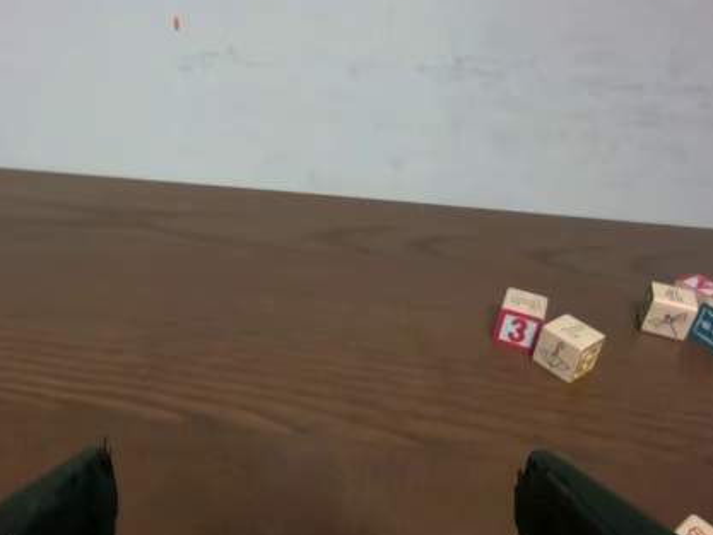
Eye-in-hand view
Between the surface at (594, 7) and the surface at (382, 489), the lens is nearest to the surface at (382, 489).
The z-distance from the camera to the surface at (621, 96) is 22 inches.
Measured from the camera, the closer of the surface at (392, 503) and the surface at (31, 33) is the surface at (392, 503).
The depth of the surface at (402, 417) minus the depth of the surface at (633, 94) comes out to -8 inches.
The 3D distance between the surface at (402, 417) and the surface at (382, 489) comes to 2 inches.
